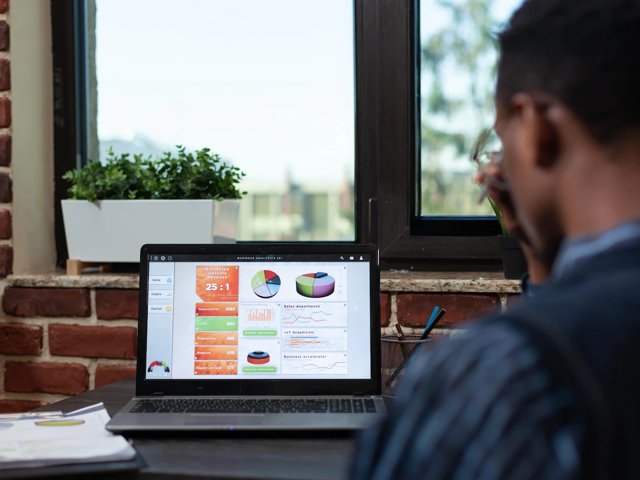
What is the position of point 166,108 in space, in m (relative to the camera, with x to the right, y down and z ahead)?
(-0.39, -0.33, 1.65)

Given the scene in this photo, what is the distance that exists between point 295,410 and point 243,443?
0.38ft

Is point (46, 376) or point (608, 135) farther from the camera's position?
point (46, 376)

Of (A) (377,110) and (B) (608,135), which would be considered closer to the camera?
(B) (608,135)

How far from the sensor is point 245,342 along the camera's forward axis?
1.03 metres

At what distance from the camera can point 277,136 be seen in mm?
1604

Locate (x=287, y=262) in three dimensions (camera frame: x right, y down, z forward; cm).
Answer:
(-5, 4, 106)

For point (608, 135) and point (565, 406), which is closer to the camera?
point (565, 406)

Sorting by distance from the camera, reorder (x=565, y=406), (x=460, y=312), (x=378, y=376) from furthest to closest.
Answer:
1. (x=460, y=312)
2. (x=378, y=376)
3. (x=565, y=406)

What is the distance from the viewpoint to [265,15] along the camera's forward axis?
161 centimetres

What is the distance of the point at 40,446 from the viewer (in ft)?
2.57

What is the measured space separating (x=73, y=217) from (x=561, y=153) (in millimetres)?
1262

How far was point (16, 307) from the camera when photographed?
1.49 metres

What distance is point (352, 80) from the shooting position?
5.16 ft

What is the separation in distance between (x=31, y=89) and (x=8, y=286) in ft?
1.55

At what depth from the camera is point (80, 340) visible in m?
1.47

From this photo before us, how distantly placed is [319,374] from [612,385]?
70 centimetres

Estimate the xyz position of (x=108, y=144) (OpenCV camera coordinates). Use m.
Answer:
(-0.55, -0.25, 1.69)

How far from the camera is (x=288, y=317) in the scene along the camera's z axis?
104cm

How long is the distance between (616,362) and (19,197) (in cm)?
146

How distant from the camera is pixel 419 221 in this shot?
1.55 m

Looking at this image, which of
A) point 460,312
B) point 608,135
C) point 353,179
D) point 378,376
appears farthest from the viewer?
point 353,179

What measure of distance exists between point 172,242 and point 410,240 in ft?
1.79
